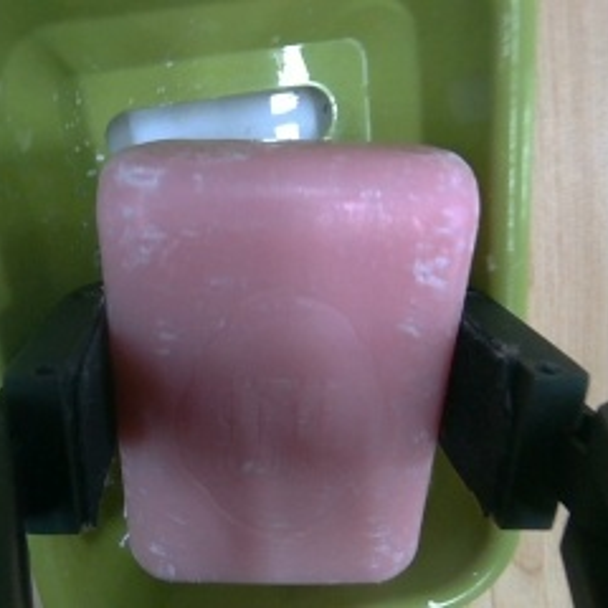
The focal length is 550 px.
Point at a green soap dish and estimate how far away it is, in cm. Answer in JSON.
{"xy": [13, 74], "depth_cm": 8.7}
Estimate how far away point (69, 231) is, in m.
0.10
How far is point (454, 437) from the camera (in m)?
0.08
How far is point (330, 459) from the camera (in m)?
0.08
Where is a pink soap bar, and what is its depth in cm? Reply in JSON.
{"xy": [287, 247], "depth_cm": 6.5}
